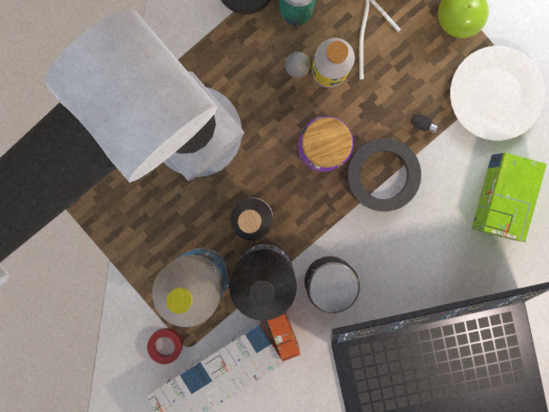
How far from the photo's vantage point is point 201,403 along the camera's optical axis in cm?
120.9

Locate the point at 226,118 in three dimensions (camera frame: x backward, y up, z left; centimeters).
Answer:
(-112.5, 12.2, 6.7)

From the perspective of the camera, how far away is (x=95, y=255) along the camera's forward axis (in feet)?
6.752

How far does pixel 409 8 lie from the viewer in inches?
49.80

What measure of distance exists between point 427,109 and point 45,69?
1159 millimetres

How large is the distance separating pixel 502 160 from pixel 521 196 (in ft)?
0.199

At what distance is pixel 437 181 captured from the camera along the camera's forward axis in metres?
1.270

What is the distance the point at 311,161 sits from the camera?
3.786 ft

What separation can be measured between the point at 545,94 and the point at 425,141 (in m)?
0.205

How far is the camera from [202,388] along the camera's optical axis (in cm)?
120.9

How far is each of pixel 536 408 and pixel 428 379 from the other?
6.95 inches

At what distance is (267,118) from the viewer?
4.158 feet

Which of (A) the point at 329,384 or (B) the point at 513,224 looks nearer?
(B) the point at 513,224

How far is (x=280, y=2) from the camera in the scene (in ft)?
3.885

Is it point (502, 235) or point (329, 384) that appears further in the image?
point (329, 384)

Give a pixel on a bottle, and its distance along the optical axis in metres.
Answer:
(251, 219), 1.039 metres

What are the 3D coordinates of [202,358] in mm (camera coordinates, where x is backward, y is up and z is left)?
(-1225, -233, 110)
